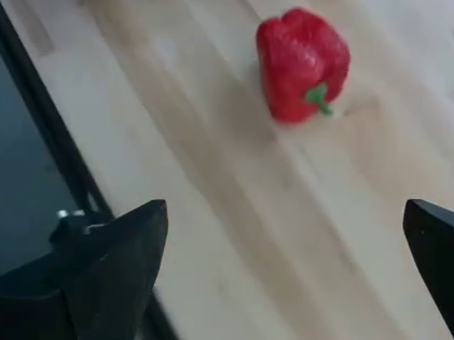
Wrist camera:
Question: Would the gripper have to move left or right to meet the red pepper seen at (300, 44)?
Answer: right

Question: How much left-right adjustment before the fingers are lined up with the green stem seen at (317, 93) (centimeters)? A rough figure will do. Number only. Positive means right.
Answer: +3

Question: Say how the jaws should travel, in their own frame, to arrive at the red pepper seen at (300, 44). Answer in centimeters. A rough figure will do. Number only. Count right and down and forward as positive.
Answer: (+1, -5, +15)

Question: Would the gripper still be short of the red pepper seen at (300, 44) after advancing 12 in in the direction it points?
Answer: No.

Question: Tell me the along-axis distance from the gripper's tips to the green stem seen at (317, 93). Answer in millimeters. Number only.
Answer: 151

